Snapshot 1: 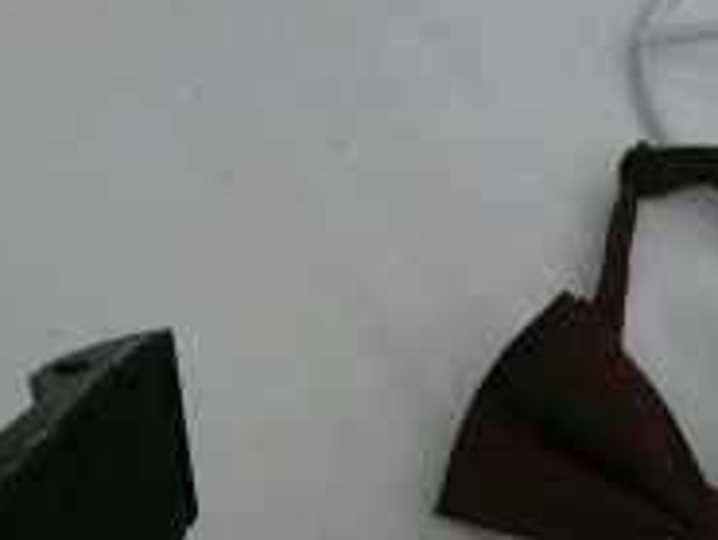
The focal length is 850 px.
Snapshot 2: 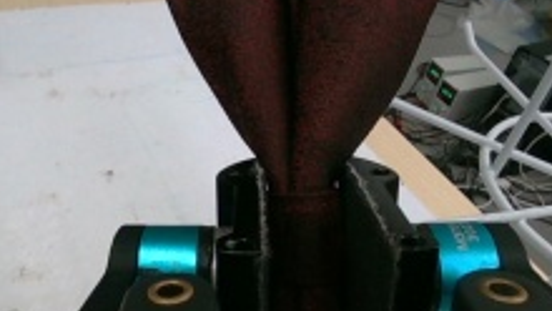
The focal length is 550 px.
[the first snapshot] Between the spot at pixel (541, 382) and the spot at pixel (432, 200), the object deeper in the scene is the spot at pixel (432, 200).
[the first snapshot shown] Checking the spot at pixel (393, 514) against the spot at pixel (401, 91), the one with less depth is the spot at pixel (393, 514).
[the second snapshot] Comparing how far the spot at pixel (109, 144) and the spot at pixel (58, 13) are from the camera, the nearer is the spot at pixel (109, 144).
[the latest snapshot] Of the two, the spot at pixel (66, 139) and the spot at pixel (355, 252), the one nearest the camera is the spot at pixel (355, 252).
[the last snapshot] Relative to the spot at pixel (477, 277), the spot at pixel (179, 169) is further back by 39.8 centimetres.
